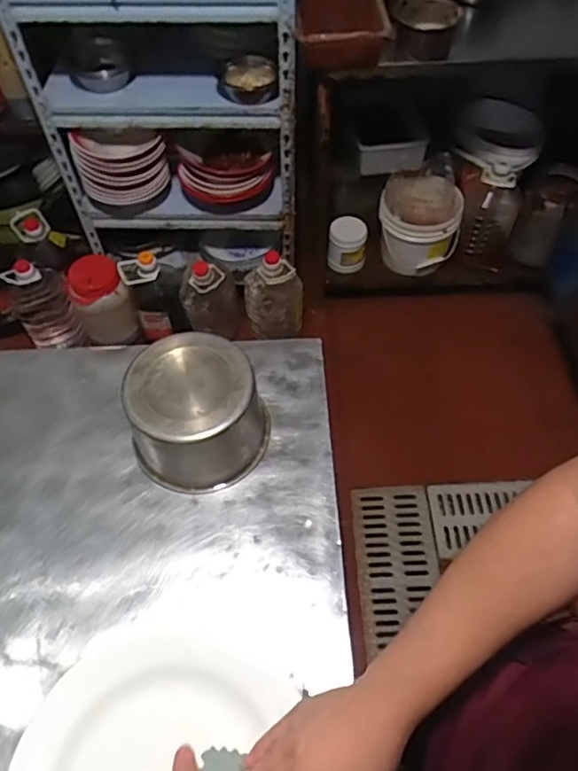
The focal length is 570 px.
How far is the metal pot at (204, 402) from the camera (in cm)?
68.4
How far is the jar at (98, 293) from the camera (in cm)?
170.4
